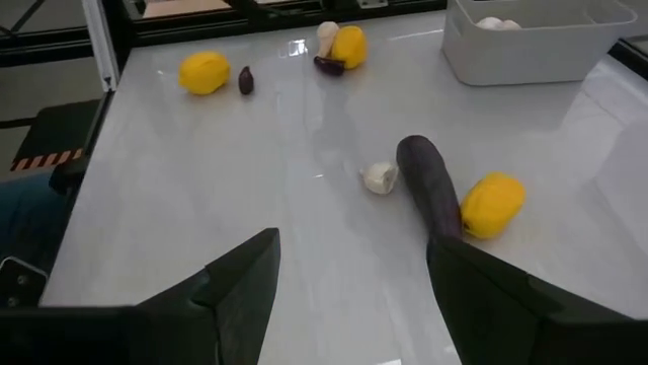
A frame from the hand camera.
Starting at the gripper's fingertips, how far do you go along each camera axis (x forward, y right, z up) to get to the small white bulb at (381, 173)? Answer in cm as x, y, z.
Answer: (20.6, 4.3, 2.9)
